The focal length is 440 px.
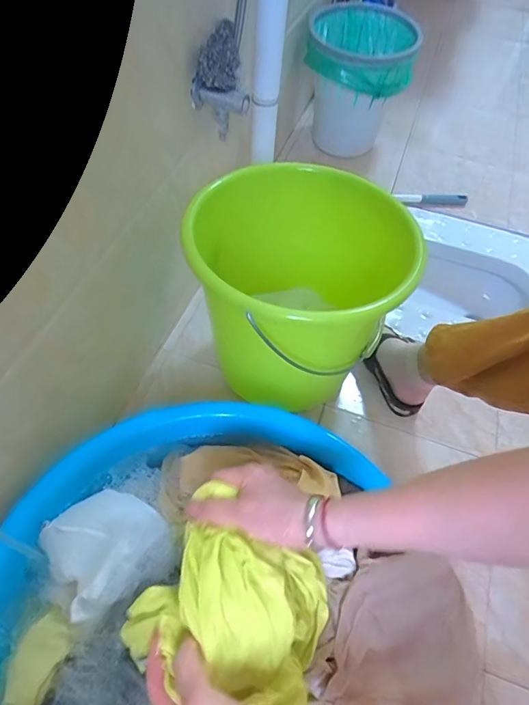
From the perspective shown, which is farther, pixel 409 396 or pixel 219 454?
pixel 409 396

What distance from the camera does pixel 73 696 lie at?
1.396ft

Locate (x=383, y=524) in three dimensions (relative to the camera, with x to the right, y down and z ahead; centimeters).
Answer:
(9.4, 13.6, 34.7)

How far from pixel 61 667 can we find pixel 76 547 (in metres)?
0.109

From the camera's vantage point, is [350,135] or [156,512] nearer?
[156,512]

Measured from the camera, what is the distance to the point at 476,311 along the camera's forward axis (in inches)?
43.57

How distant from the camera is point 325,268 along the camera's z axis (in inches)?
31.22

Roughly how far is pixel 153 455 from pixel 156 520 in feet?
0.270

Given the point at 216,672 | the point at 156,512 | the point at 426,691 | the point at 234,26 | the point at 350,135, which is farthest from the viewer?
the point at 350,135

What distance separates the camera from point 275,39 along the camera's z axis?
71.0 centimetres

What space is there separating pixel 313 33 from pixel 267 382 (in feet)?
2.607

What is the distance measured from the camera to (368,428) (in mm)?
769

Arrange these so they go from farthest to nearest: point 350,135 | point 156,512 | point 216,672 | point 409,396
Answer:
1. point 350,135
2. point 409,396
3. point 156,512
4. point 216,672

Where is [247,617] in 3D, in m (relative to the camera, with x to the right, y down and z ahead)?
(-0.014, 0.207, 0.344)

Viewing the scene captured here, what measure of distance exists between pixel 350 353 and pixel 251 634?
36.3cm

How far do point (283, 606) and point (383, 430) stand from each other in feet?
1.498

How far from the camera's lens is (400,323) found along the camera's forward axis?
896mm

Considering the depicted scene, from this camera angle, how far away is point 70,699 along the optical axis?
0.425 m

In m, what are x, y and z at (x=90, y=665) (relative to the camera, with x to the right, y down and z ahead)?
(-0.174, 0.314, 0.441)

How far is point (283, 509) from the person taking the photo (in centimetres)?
38.5

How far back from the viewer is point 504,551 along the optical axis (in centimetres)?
30.7

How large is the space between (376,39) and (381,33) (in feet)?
0.046

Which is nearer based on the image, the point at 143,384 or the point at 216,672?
the point at 216,672
